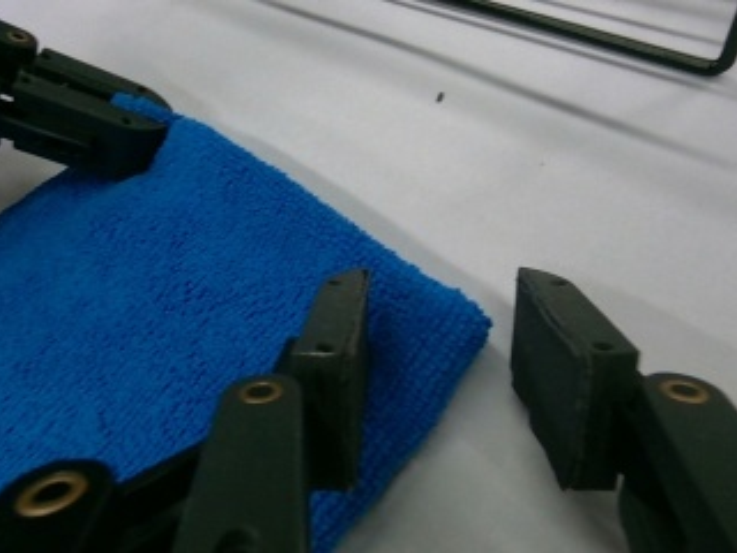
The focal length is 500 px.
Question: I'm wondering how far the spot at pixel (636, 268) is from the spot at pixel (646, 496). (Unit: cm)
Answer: Approx. 6.3cm.

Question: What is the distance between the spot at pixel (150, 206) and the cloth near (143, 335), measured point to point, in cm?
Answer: Approx. 5.3cm.

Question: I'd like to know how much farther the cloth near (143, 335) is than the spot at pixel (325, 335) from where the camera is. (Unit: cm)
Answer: Approx. 4.3cm.

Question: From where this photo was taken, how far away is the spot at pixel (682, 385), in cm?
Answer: Approx. 6.4cm.

